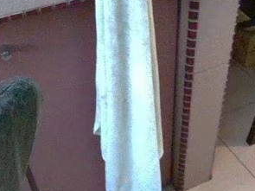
Question: What's the camera's distance to the hanging towel at pixel [123, 42]?
Answer: 468 mm.

Question: How far from the camera would you say point [198, 95] is?
Answer: Its depth is about 741 mm.

Question: Estimate depth: point [70, 60].
Answer: Maybe 568 mm.

Question: Check whether the distance from the camera to point [15, 57] is below 900 mm. (yes/no)
Answer: yes

Question: How far away does point [135, 110] sit from the point where this was shot?
Answer: 539 mm from the camera.

Question: Length of the straight line joining the hanging towel at pixel [123, 42] and point [15, 57]?
Answer: Estimated: 175 mm.

